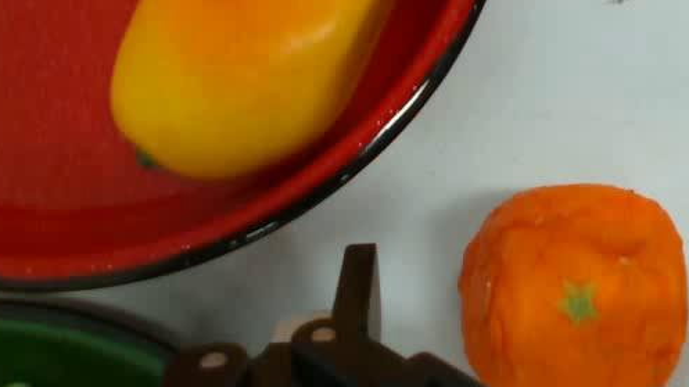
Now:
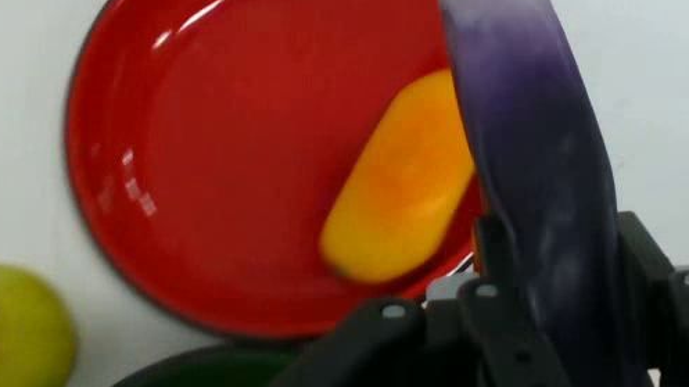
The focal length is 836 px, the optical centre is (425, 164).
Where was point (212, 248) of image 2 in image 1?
out of view
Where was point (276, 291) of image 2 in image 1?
[66, 201]
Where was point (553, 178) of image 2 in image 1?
out of view
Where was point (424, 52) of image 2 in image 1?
out of view
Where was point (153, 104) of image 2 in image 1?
out of view
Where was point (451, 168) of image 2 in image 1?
out of view
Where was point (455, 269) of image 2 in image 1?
[363, 152]
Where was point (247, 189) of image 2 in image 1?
[17, 26]
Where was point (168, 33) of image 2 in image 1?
out of view
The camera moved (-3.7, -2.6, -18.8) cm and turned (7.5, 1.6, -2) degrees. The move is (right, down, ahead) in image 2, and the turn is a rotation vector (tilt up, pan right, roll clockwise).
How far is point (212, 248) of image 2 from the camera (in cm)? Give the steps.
Same point in image 1: out of view, so can't triangulate
Estimated depth ≈ 44.1 cm
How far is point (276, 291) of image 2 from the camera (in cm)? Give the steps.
Same point in image 1: (66, 201)
Lens distortion: small
Corrected for the turn = (66, 201) rotated by (-7.5, -1.6, 2) degrees = (30, 300)
Shift in x = 30 - 276 = -246 px
Pixels from centre = 30 - 425 = -395 px
Depth = (focal length × move right - pixels from centre × move ahead) / shift = (836 × (-3.7) - (-395) × (-18.8)) / (-246) = (-3093.2 - 7426) / (-246) = -10519.2 / (-246) = 42.8 cm
